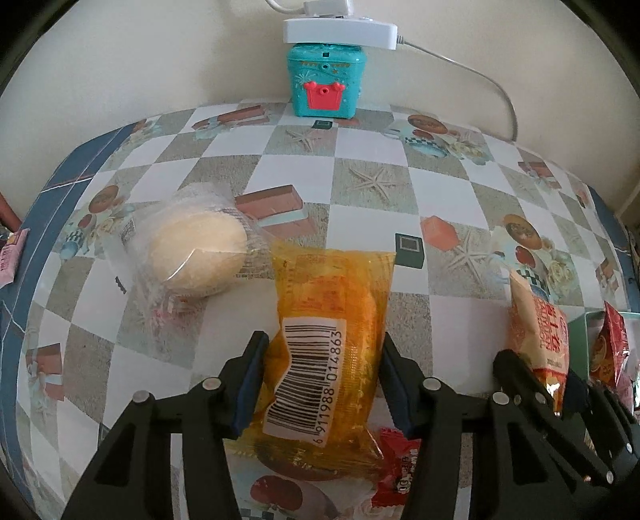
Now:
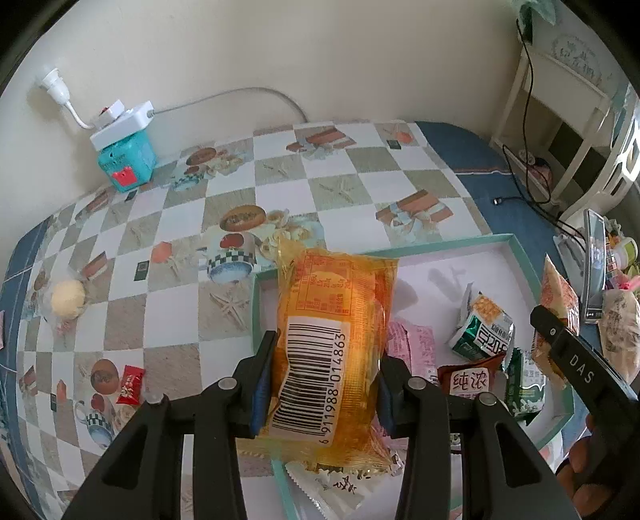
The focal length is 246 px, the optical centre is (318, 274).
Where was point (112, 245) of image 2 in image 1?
[308, 181]
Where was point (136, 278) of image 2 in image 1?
[400, 261]
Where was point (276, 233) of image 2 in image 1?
[554, 265]
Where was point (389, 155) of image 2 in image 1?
[582, 212]
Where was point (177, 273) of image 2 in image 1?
[477, 277]
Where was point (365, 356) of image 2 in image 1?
moved
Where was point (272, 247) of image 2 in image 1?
[555, 281]
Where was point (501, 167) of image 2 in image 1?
[626, 248]
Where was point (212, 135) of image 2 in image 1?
[431, 106]
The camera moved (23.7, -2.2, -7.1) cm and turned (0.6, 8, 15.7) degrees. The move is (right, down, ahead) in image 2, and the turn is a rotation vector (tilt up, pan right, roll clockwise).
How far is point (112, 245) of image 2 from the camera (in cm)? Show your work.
In image 1: (308, 181)
Lens distortion: too large to triangulate
Estimated depth ≈ 25.2 cm
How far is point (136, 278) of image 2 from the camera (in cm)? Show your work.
In image 1: (400, 261)
Lens distortion: too large to triangulate
Estimated depth ≈ 22.8 cm
